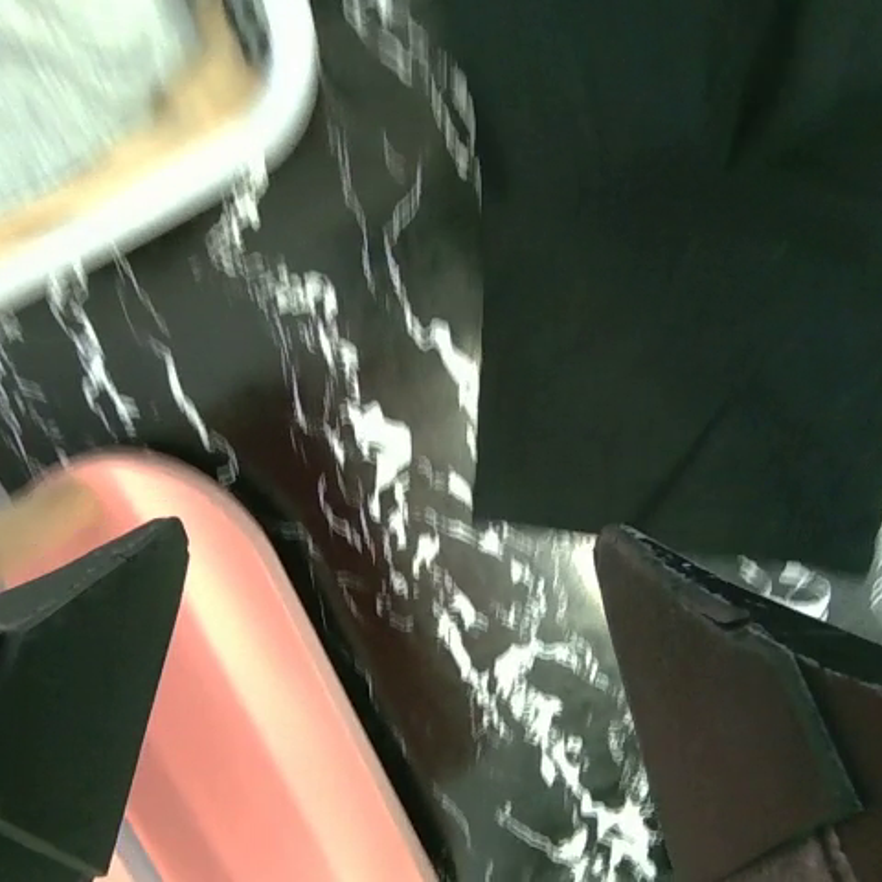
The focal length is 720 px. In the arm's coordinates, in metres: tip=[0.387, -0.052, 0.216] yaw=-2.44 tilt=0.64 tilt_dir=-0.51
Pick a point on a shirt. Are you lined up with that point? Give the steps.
Shirt: pixel (691, 278)
Where the gripper would land if it went straight down: (503, 379)
Offset right in the image: about 0.078 m
Offset up in the image: about 0.048 m
Image right, in the arm's axes = (cos(yaw), sin(yaw)) = (cos(-2.44), sin(-2.44)) = (-0.764, -0.645)
Image up, in the arm's axes = (-sin(yaw), cos(yaw)) = (0.645, -0.764)
Move = offset right * image right + offset up * image up = 0.078 * (-0.764, -0.645) + 0.048 * (0.645, -0.764) = (-0.029, -0.087) m
Target = tip + move = (0.387, -0.052) + (-0.029, -0.087) = (0.358, -0.139) m
Distance to move = sqrt((-0.029)^2 + (-0.087)^2) = 0.092 m
Lined up (within 0.02 m)? 0.092 >= 0.02, so no
